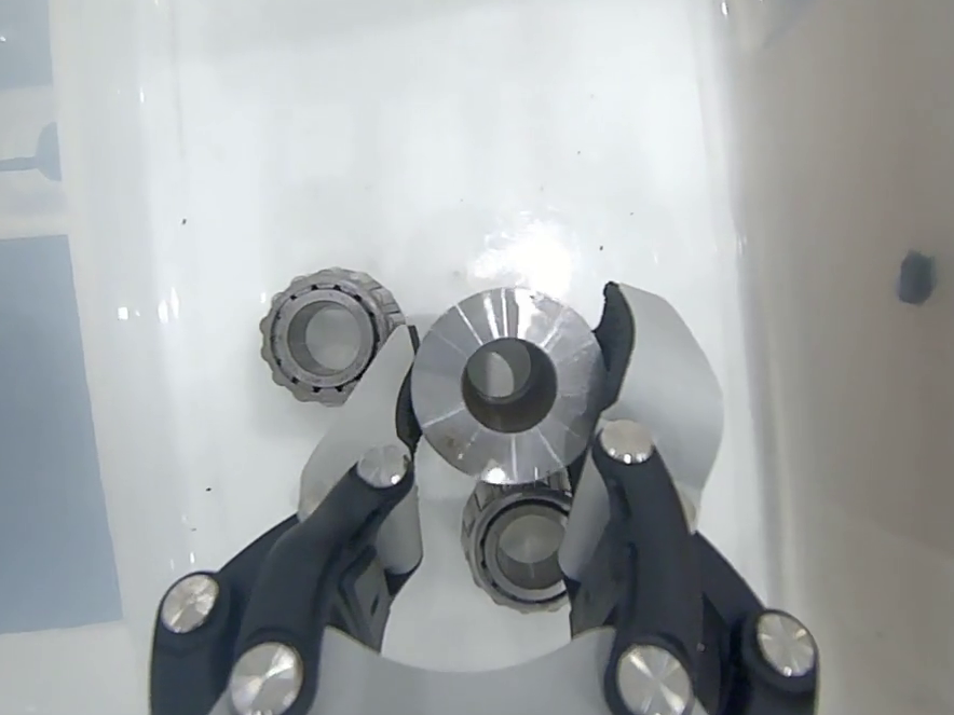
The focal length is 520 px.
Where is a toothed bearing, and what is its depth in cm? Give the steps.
Pixel: (321, 368)
Opposite edges: (281, 385), (365, 274)
Size in the image = √((365 - 281)² + (385 - 274)²) = 139 px
Physical size ≈ 3.7 cm
Distance from the camera = focal length × physical size / size in the image = 520 × 3.7 / 139 = 13.8 cm
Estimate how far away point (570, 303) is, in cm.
14.8
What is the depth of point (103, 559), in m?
0.15
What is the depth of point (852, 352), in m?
0.12
